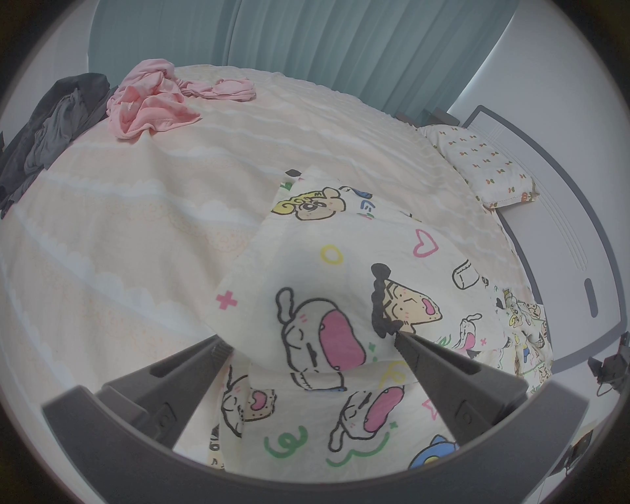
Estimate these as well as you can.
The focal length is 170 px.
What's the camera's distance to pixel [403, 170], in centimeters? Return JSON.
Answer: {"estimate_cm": 27.3}
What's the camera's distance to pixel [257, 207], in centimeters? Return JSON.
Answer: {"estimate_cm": 12.4}
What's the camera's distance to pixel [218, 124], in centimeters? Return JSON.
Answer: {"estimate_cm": 18.8}
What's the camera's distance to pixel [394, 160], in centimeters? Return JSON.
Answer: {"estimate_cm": 29.6}
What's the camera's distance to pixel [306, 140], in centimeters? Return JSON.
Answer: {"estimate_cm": 21.8}
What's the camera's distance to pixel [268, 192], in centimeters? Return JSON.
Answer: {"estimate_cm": 13.6}
